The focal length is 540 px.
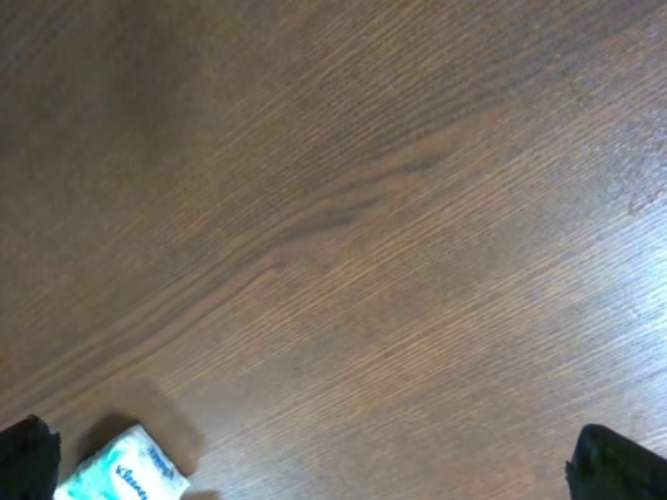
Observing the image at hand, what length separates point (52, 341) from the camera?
332 millimetres

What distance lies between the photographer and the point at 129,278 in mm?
311

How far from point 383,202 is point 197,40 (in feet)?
0.411

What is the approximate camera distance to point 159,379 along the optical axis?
0.325 meters

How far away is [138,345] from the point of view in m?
0.321

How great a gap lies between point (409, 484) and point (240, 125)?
224 mm

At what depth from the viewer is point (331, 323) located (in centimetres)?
29.6

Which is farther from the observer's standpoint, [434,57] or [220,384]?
[220,384]

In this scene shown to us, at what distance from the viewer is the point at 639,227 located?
0.257 m

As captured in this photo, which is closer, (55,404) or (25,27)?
(25,27)

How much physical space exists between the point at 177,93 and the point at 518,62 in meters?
0.169

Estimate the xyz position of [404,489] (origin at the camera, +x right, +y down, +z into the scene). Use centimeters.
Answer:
(4.1, 14.0, 31.4)

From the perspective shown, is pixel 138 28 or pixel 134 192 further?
pixel 134 192

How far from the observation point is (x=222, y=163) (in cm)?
28.4

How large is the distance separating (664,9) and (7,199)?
353 millimetres

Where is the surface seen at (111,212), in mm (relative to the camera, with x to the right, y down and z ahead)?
(-127, -21, 303)

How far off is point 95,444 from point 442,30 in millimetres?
325

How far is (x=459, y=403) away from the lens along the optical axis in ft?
0.967

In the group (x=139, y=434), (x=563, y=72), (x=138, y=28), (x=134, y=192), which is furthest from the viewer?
(x=139, y=434)

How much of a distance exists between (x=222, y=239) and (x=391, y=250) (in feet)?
0.303

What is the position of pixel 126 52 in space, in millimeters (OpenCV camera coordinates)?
(-109, -104, 278)

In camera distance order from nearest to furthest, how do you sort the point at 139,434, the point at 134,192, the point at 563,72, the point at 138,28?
the point at 563,72 → the point at 138,28 → the point at 134,192 → the point at 139,434

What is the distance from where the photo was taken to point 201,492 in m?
0.340
